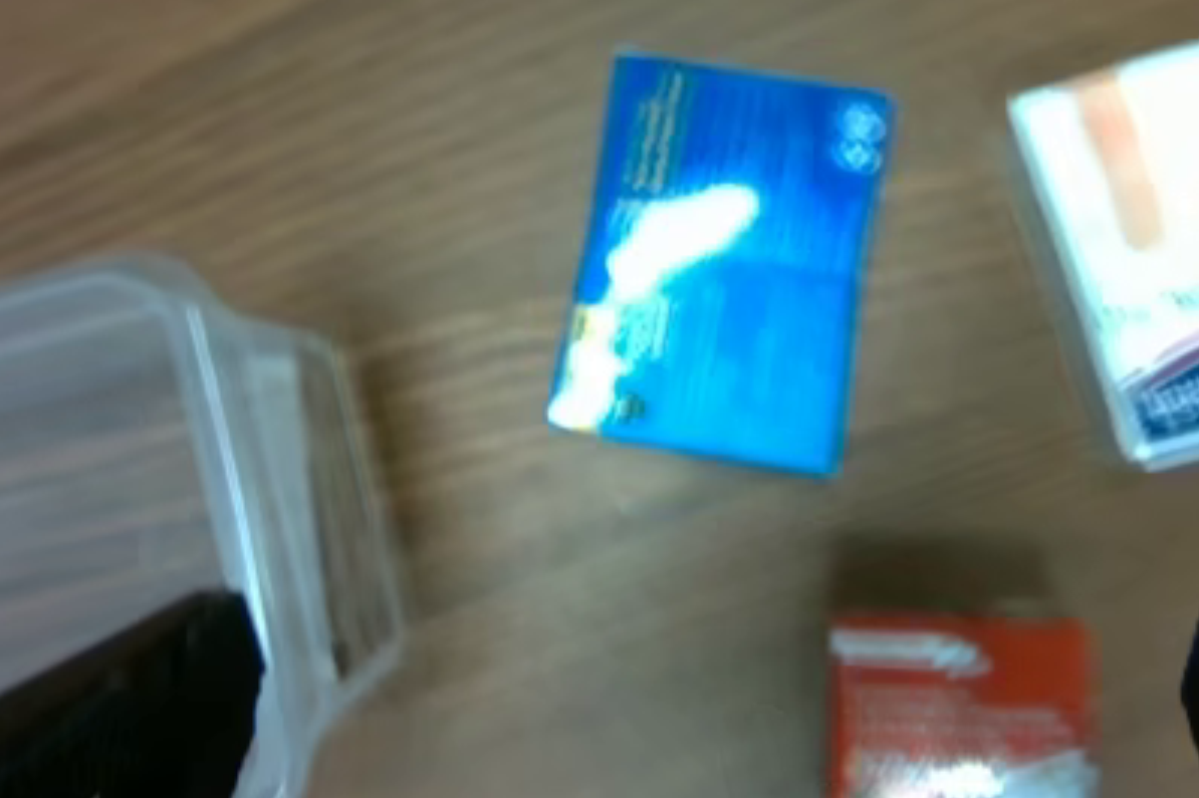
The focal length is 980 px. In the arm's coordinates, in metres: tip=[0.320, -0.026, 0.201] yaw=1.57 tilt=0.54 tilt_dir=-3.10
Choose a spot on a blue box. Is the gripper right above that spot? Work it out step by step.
Blue box: pixel (712, 317)
Going straight down, the gripper lands at: (728, 473)
Offset right in the picture ≈ -0.005 m
Offset up in the picture ≈ 0.046 m
Picture right, in the arm's axes = (cos(yaw), sin(yaw)) = (cos(1.57), sin(1.57)) = (0.001, 1.000)
Picture up, in the arm's axes = (-sin(yaw), cos(yaw)) = (-1.000, 0.001)
Move = offset right × picture right + offset up × picture up = -0.005 × (0.001, 1.000) + 0.046 × (-1.000, 0.001) = (-0.046, -0.005) m
Target = tip + move = (0.320, -0.026) + (-0.046, -0.005) = (0.274, -0.031) m
Length of the move = √((-0.046)² + (-0.005)²) = 0.046 m
Lined up (within 0.02 m)? 0.046 ≥ 0.02, so no
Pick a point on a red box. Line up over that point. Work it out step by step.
Red box: pixel (962, 688)
Going straight down, the gripper lands at: (728, 473)
Offset right in the picture ≈ 0.063 m
Offset up in the picture ≈ -0.054 m
Picture right, in the arm's axes = (cos(yaw), sin(yaw)) = (cos(1.57), sin(1.57)) = (0.001, 1.000)
Picture up, in the arm's axes = (-sin(yaw), cos(yaw)) = (-1.000, 0.001)
Move = offset right × picture right + offset up × picture up = 0.063 × (0.001, 1.000) + (-0.054) × (-1.000, 0.001) = (0.054, 0.063) m
Target = tip + move = (0.320, -0.026) + (0.054, 0.063) = (0.374, 0.037) m
Length of the move = √(0.054² + 0.063²) = 0.083 m
Lined up already (within 0.02 m)? 0.083 ≥ 0.02, so no
